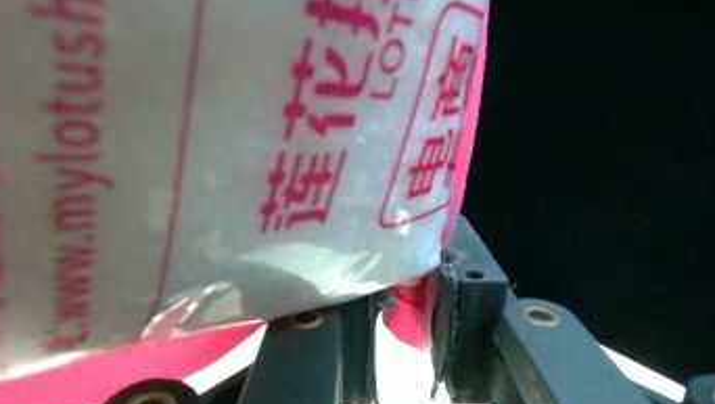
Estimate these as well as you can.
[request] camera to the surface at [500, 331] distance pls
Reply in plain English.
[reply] From the viewpoint of this photo, the surface at [500, 331] is 7 centimeters away.
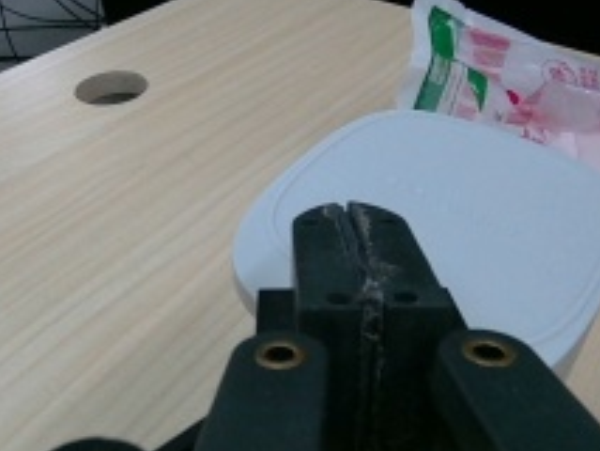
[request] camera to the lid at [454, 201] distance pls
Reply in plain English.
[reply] From the viewpoint of this photo, the lid at [454, 201] is 14 centimeters away.
